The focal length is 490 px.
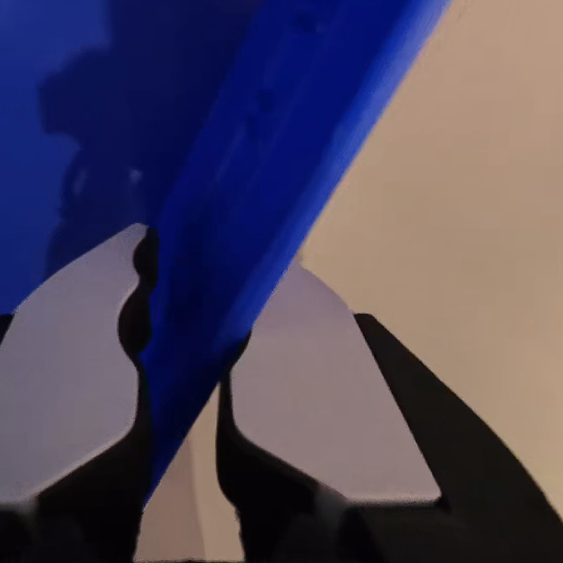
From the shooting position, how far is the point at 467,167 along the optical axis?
0.189m

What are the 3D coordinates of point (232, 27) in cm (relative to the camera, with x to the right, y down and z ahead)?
(-1.7, -8.2, 15.4)

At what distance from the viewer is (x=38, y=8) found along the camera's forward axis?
14.4 cm

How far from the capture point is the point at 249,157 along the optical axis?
0.377ft

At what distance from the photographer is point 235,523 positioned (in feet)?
0.899

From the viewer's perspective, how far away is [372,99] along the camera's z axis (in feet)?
0.265

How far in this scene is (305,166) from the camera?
0.291ft

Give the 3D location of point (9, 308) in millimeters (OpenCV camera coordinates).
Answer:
(-117, 11, 194)

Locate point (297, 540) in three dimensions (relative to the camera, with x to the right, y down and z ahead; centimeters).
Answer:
(0.1, 3.1, 6.1)

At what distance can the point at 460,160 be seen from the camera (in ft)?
0.615

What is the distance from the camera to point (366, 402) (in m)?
0.082

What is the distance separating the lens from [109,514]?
7.3cm
